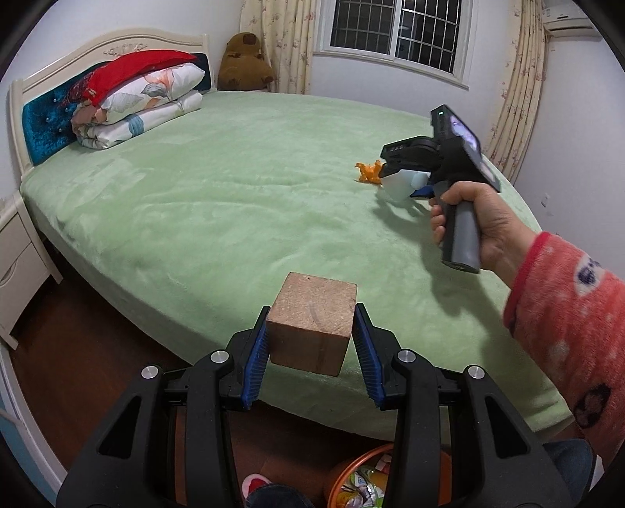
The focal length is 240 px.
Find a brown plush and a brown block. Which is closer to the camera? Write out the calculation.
Brown plush: pixel (244, 69), depth ~ 168.0 cm
Brown block: pixel (311, 314), depth ~ 9.8 cm
Depths: 9.8 < 168.0
Closer: brown block
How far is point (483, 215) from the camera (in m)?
0.174
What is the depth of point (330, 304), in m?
0.102
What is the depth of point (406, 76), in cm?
167.2
